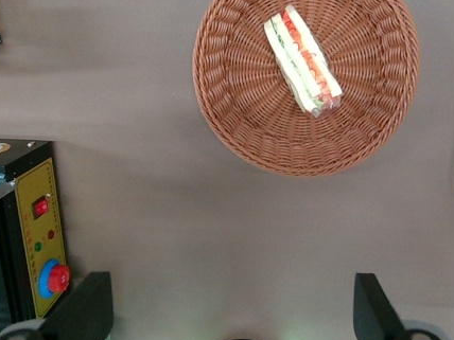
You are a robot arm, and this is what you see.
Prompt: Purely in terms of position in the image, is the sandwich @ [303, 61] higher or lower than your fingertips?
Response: higher

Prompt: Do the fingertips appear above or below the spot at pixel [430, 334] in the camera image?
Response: above

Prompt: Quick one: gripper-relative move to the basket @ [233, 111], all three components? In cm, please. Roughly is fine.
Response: left 3 centimetres, up 3 centimetres, forward 44 centimetres

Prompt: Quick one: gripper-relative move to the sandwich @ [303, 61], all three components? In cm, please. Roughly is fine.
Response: right 6 centimetres, up 10 centimetres, forward 34 centimetres

